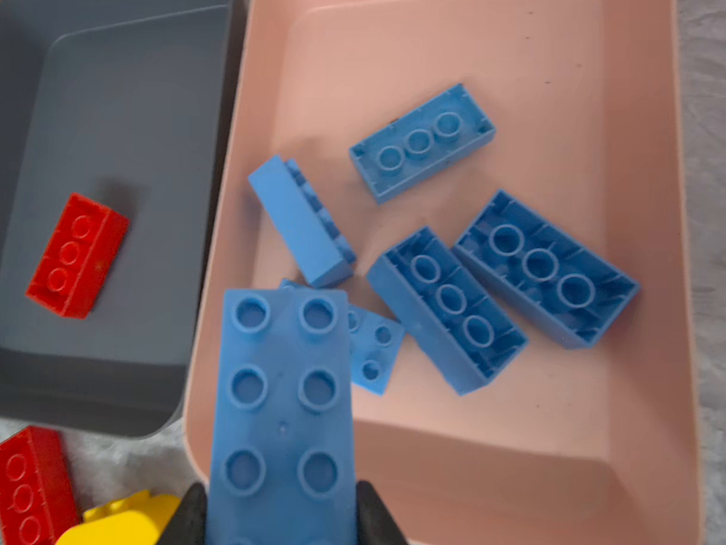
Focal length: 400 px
**I'm wondering how far the spot at pixel (582, 369) is from the blue lego @ (282, 440).**
16.0 centimeters

**how far behind the blue lego @ (282, 440), depth-wise, is the salmon pink container @ (538, 452)?**
10.9 centimeters

**How far back from the lens is the spot at pixel (73, 239)?**
21.1 centimeters

**What depth does the camera see the spot at pixel (582, 369) at?**
20.1 centimeters

**Could you estimate how far the spot at pixel (358, 248) is from the camera?**
21.8 centimeters

**Tell me the distance from the viewpoint to the spot at pixel (339, 116).**
23.6 centimeters

**Is the spot at pixel (116, 421) in excess of 30 centimeters from the lens?**
No

**Between the salmon pink container @ (538, 452) and the spot at pixel (73, 239), what's the distance?**
26.5 centimeters

